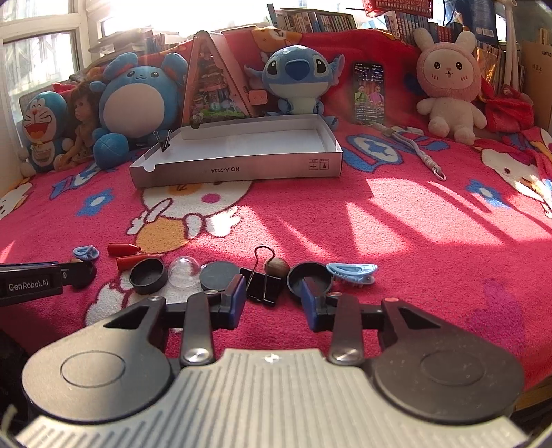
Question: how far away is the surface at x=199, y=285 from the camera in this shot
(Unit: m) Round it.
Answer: About 0.20 meters from the camera.

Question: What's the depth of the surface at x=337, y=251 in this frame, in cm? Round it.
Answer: 22 centimeters, roughly.

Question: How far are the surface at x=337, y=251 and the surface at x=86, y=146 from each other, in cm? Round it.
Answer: Straight line: 69 centimeters.

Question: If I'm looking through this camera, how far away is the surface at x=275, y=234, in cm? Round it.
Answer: 25 centimeters, roughly.

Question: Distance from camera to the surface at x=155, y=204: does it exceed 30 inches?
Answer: No

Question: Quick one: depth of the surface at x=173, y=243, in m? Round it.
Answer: Roughly 0.24 meters.

